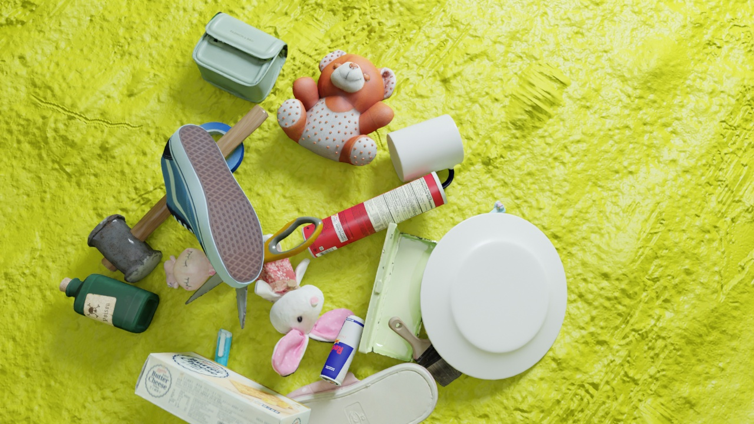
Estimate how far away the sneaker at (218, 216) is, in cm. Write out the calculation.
Opposite edges: (170, 136), (253, 281)
Actual span across the line of sight ≈ 23.1 cm
Span in the image = √((253 - 170)² + (281 - 136)²) = 167 px
Focal length ≈ 540 px
Distance from the camera = focal length · actual span / span in the image = 540 · 23.1 / 167 = 74.7 cm
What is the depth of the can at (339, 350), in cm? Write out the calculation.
Opposite edges: (358, 316), (328, 382)
Actual span across the line of sight ≈ 10.0 cm
Span in the image = √((358 - 328)² + (382 - 316)²) = 72 px
Distance from the camera = focal length · actual span / span in the image = 540 · 10.0 / 72 = 75.0 cm
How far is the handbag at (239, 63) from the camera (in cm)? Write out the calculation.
Opposite edges: (199, 39), (277, 77)
Actual span across the line of sight ≈ 13.7 cm
Span in the image = √((277 - 199)² + (77 - 39)²) = 87 px
Distance from the camera = focal length · actual span / span in the image = 540 · 13.7 / 87 = 85.0 cm
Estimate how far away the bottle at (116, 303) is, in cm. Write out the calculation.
Opposite edges: (60, 284), (153, 316)
Actual span across the line of sight ≈ 14.3 cm
Span in the image = √((153 - 60)² + (316 - 284)²) = 98 px
Distance from the camera = focal length · actual span / span in the image = 540 · 14.3 / 98 = 78.8 cm
